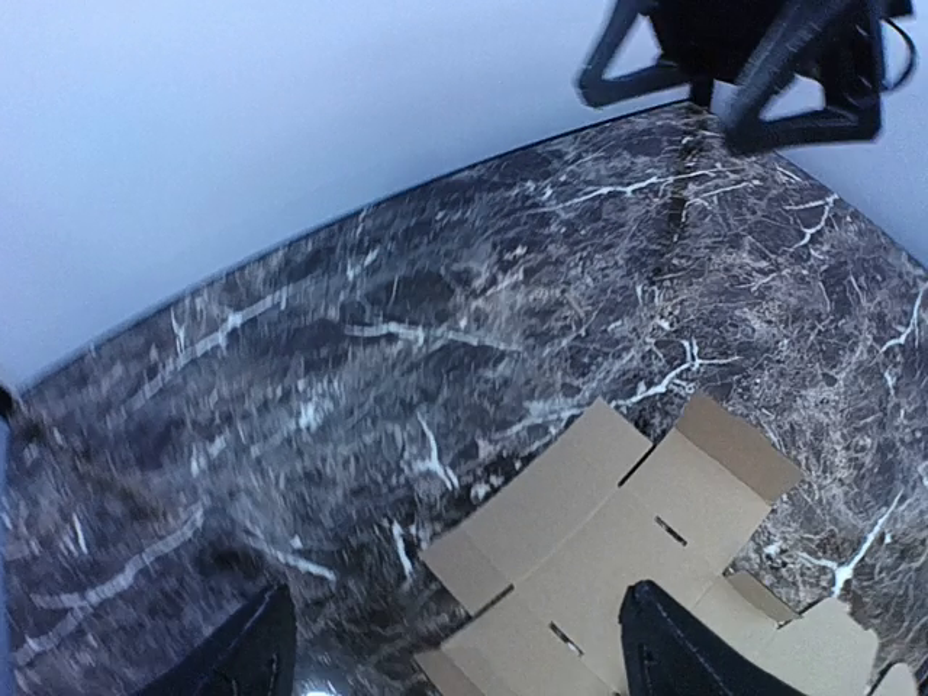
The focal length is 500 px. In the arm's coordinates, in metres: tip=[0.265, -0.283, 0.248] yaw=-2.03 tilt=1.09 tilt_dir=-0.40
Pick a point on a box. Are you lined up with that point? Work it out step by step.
Box: at (611, 511)
Spot straight below the gripper: (507, 662)
Gap right in the image: about 0.079 m
Gap up in the image: about 0.100 m
Image right, in the arm's axes = (cos(yaw), sin(yaw)) = (cos(-2.03), sin(-2.03)) = (-0.443, -0.896)
Image up, in the arm's axes = (-sin(yaw), cos(yaw)) = (0.896, -0.443)
Move = gap right * image right + gap up * image up = 0.079 * (-0.443, -0.896) + 0.100 * (0.896, -0.443) = (0.055, -0.115) m
Goal = tip + move = (0.265, -0.283) + (0.055, -0.115) = (0.320, -0.398) m
Distance to move = sqrt(0.055^2 + (-0.115)^2) = 0.127 m
Lined up (within 0.02 m)? 0.127 >= 0.02, so no
